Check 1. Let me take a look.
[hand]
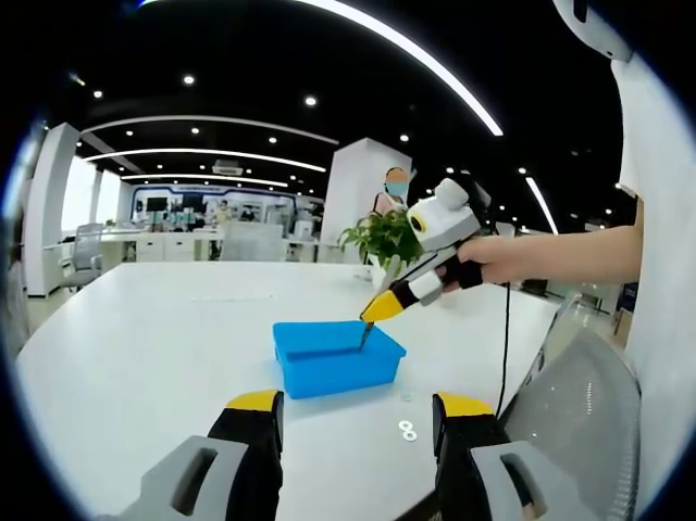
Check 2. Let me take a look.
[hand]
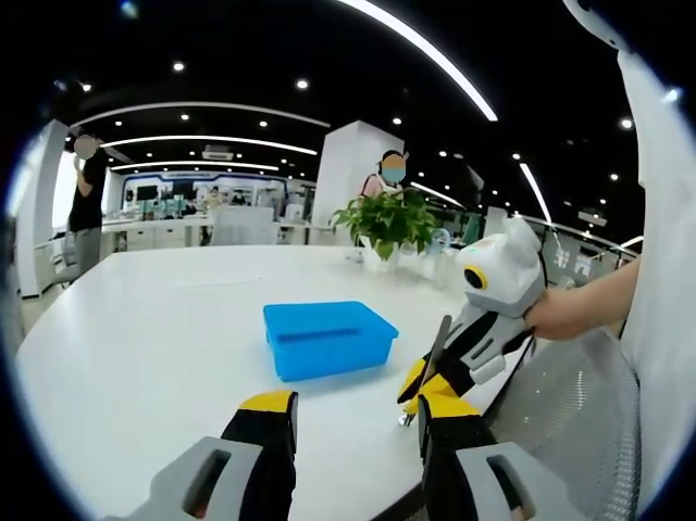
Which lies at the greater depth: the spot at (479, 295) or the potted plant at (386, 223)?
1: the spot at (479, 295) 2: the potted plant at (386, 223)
2
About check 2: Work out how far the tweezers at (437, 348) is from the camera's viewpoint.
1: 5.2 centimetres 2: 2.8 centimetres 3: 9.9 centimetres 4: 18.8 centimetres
4
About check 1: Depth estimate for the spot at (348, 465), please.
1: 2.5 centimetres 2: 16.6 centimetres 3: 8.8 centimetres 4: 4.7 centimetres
2
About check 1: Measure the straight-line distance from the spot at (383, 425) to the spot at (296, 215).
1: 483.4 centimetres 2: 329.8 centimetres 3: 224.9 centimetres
1
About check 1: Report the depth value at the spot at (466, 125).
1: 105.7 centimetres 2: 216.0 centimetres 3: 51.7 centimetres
2
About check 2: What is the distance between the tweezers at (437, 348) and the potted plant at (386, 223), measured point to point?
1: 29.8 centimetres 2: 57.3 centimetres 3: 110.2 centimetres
2
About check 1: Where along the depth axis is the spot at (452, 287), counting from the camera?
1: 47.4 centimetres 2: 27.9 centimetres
2
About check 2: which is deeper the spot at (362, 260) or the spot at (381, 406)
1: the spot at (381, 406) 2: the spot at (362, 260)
2
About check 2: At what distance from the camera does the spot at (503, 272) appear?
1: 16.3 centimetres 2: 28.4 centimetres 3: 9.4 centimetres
1
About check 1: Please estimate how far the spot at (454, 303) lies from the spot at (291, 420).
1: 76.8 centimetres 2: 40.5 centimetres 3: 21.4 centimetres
1
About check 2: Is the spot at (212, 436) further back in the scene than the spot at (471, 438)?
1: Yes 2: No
1
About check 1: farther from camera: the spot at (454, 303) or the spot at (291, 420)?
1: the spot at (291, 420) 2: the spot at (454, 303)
2
